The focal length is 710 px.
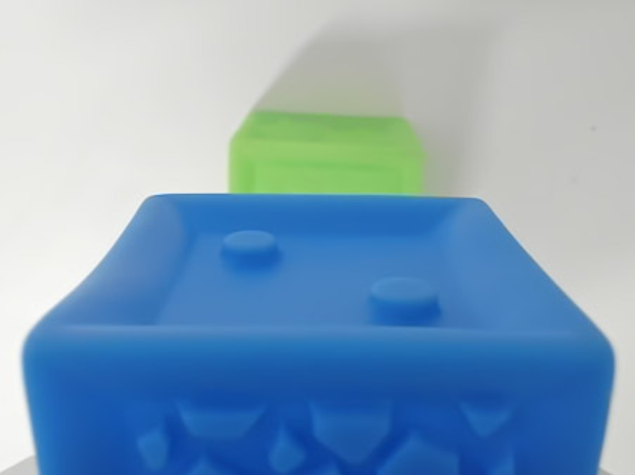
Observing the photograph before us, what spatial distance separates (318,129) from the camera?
213 mm

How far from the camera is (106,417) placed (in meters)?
0.071

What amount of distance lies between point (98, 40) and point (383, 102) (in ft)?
0.315

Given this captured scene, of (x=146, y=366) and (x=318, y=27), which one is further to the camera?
(x=318, y=27)

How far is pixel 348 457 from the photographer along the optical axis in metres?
0.072

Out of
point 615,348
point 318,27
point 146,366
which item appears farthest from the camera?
point 615,348

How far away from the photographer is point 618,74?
0.236m

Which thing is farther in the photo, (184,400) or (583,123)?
(583,123)

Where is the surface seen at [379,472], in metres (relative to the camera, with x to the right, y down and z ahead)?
(0.006, 0.024, 0.073)

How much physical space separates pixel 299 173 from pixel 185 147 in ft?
0.219

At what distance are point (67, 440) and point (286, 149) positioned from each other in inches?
5.10

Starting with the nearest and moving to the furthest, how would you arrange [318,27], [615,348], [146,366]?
[146,366], [318,27], [615,348]

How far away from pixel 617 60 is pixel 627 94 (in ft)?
0.039

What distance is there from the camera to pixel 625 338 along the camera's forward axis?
26.7cm

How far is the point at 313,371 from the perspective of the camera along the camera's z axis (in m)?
0.070

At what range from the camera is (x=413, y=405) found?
7.1cm

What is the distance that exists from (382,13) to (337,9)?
0.048ft

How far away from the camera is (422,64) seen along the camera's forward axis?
0.236 meters

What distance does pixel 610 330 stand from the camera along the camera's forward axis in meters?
0.266

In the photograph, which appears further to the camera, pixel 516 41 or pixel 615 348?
pixel 615 348

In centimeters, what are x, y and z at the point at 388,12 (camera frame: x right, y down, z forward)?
(2.3, -7.3, 23.1)

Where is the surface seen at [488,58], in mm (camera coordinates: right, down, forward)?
(56, -59, 235)
